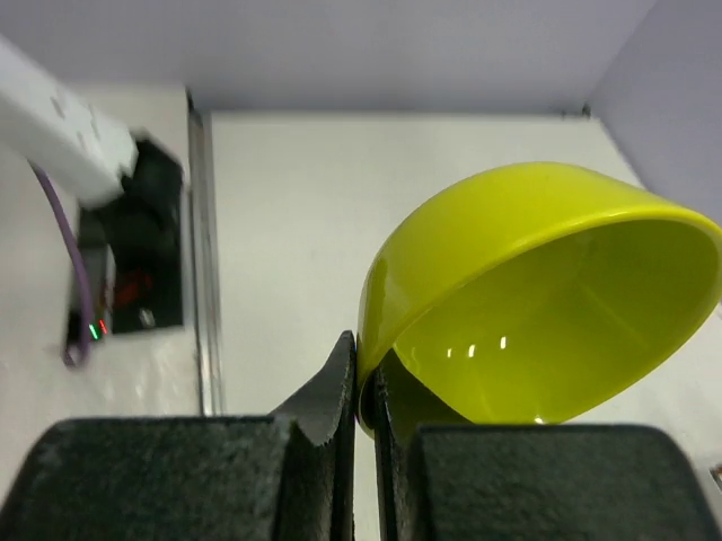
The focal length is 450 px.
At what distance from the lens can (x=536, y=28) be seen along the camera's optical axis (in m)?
0.708

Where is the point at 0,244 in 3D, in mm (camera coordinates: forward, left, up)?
(470, 396, 36)

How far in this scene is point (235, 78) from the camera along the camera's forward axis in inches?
26.25

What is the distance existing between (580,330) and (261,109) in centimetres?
68.0

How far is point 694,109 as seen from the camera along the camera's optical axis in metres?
0.678

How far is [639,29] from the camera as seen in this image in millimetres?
753

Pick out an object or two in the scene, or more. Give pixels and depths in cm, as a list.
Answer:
- bowl [542,306]: 17.5 cm

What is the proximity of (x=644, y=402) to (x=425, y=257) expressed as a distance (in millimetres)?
559

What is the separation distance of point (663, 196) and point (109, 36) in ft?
2.854

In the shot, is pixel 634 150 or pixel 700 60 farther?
pixel 634 150

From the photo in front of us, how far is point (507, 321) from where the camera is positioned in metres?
0.179

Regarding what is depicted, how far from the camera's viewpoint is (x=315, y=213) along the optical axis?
0.576m

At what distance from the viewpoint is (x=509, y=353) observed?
179mm

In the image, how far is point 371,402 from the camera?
85mm

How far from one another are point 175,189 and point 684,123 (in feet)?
2.474

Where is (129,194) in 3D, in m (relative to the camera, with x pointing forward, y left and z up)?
(0.386, 0.211, 0.073)

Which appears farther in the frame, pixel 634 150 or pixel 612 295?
pixel 634 150

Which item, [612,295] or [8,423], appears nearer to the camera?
[612,295]
